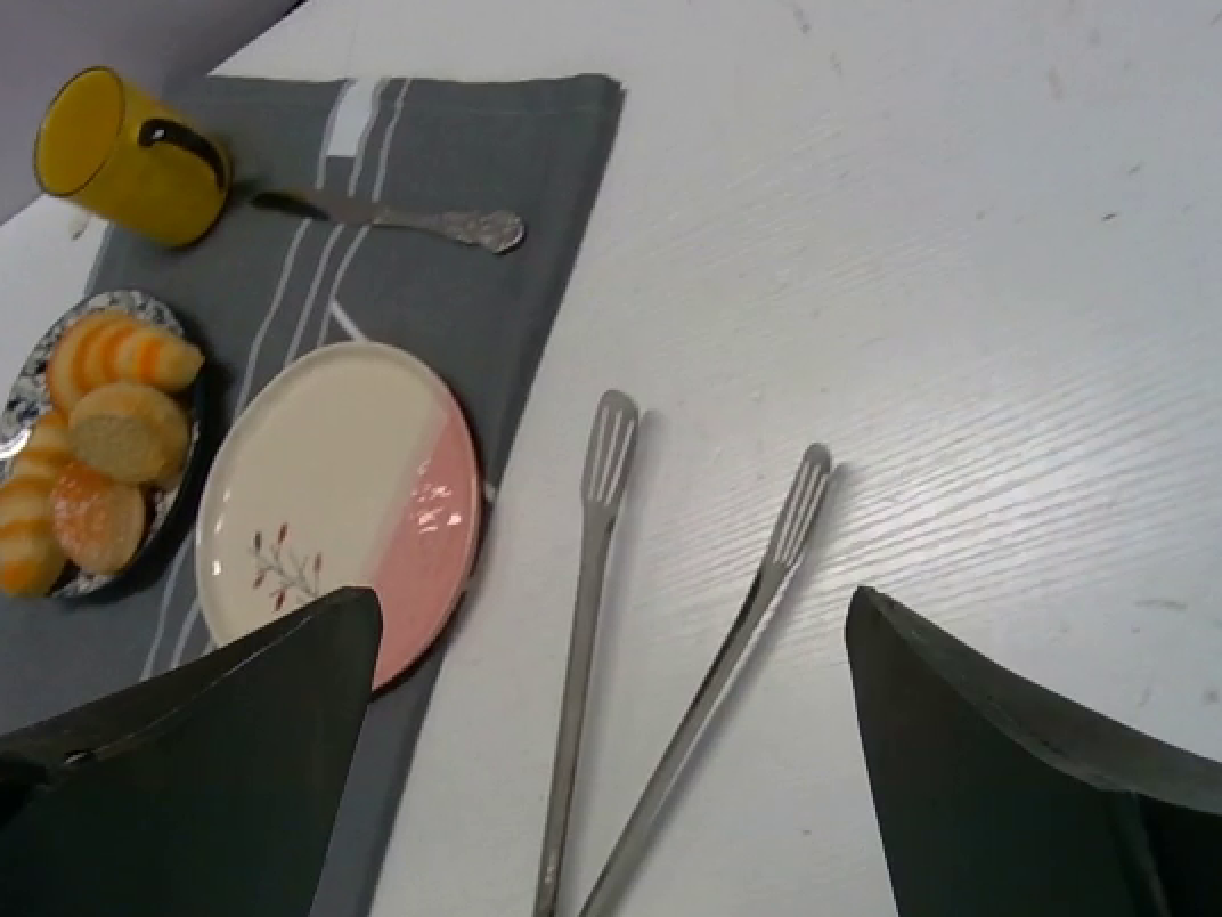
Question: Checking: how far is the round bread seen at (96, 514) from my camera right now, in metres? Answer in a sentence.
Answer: The depth of the round bread seen at (96, 514) is 0.547 m.

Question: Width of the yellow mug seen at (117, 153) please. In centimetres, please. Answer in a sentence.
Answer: The yellow mug seen at (117, 153) measures 8.2 cm across.

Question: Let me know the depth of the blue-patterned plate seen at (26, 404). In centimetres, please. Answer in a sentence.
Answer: Relative to the camera, the blue-patterned plate seen at (26, 404) sits at a depth of 64.6 cm.

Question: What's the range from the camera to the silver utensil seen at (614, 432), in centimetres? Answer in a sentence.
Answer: Seen from the camera, the silver utensil seen at (614, 432) lies at a depth of 44.5 cm.

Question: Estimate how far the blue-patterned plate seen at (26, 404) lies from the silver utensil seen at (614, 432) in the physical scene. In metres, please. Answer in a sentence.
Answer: The silver utensil seen at (614, 432) and the blue-patterned plate seen at (26, 404) are 0.484 m apart.

